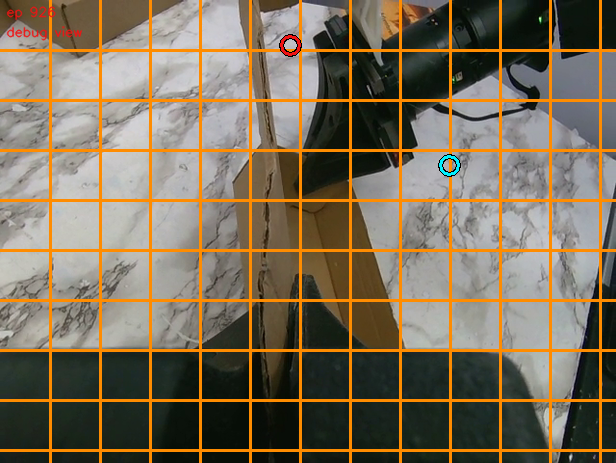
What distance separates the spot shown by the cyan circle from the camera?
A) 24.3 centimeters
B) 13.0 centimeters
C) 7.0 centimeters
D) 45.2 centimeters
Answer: D
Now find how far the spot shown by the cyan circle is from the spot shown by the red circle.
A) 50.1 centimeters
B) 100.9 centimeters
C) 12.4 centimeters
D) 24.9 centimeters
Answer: D
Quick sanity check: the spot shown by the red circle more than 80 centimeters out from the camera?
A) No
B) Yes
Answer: A
